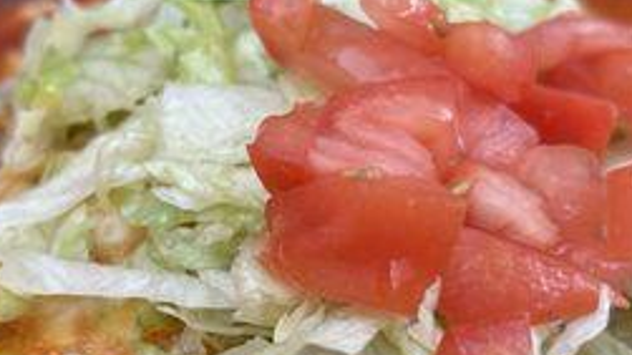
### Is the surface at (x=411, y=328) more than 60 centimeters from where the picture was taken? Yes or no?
no

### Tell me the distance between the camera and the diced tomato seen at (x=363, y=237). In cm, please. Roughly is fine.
27

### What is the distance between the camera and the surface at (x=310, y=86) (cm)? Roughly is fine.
32

